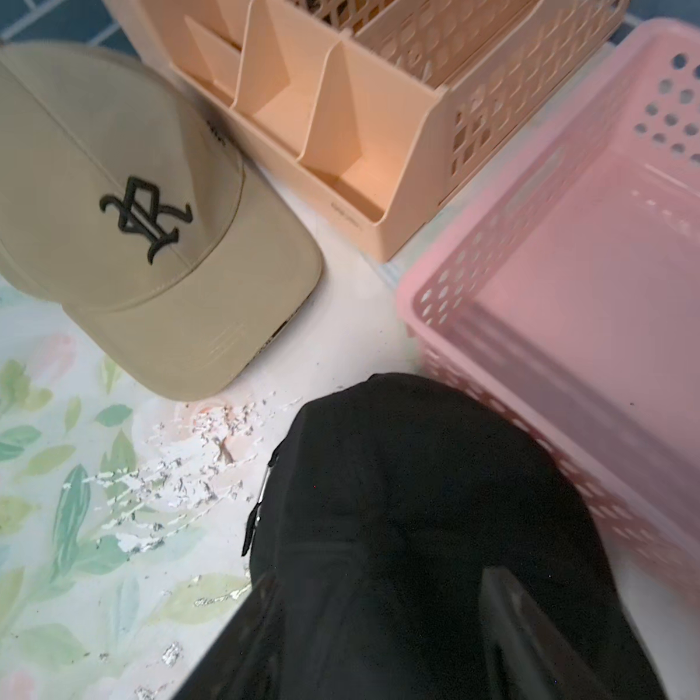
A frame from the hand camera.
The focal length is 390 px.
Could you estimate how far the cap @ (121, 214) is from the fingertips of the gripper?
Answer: About 25.9 cm
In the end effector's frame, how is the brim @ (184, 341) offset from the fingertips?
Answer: Left: 13.6 cm; down: 2.4 cm; forward: 19.1 cm
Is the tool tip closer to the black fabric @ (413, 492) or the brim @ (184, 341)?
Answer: The black fabric
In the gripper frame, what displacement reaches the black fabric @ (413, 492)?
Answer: Right: 1.4 cm; down: 2.4 cm; forward: 5.5 cm
